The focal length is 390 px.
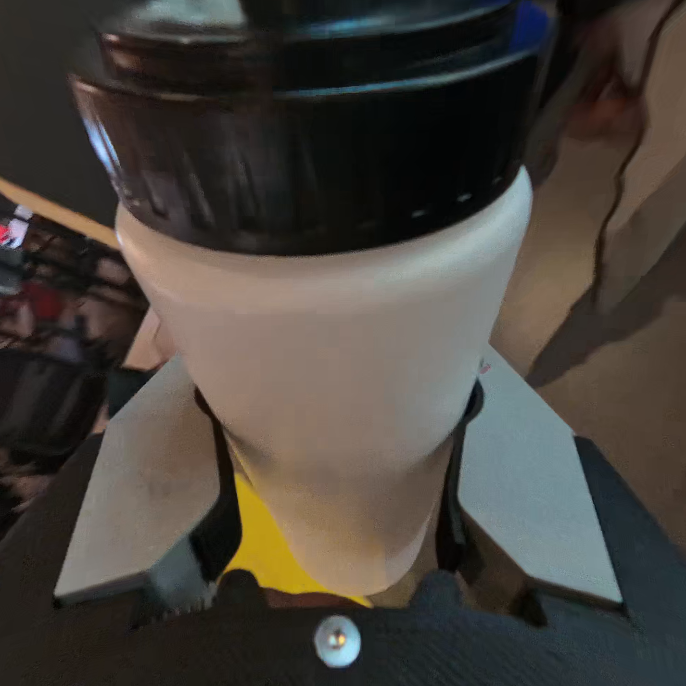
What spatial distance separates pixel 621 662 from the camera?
0.05m

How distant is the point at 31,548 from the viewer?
61mm

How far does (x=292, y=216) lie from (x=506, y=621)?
59mm

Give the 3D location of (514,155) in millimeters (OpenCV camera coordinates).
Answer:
(23, -25, 55)

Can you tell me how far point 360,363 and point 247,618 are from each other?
3.8cm

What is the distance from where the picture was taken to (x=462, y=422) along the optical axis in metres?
0.10

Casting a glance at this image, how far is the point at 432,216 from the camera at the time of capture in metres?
0.05

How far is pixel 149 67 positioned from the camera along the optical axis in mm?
42

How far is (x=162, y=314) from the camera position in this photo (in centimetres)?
6.3

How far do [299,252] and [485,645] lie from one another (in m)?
0.06

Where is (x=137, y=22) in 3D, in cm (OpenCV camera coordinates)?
(-2.2, -3.5, 4.5)

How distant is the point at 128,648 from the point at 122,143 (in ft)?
0.20

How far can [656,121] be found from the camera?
0.12 meters

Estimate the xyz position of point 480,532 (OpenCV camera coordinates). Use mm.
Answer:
(24, 33, 65)

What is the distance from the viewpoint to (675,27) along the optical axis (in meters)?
0.13

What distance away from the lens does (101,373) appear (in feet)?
5.17
